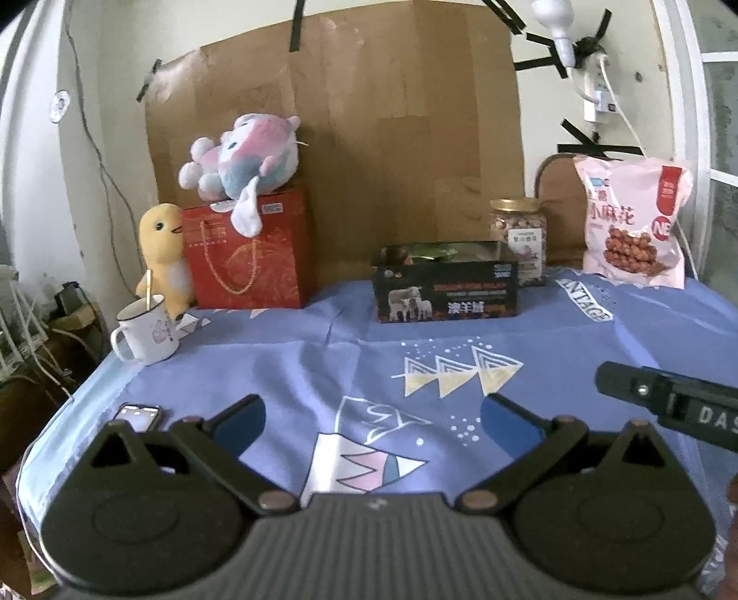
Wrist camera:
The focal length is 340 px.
Prompt: In top-left-origin pixel coordinates, is the y of the gold-lidded nut jar minus the y of the white mug negative or positive?
Response: negative

Prompt: Rotate the picture 90 degrees clockwise: which edge, bottom or top, is the white mug now closer to?
Response: top

Prompt: Would it be wrong to deny that the yellow plush duck is to the left of the gold-lidded nut jar, from the camera's perspective?
Response: yes

Prompt: A person stands opposite the camera, facing it. Is 'reach right from the gold-lidded nut jar' the right advice for getting the yellow plush duck?
Response: yes

Prompt: Printing this photo line by line beginning at the top, would the gold-lidded nut jar start printing later than the white mug?
Response: no

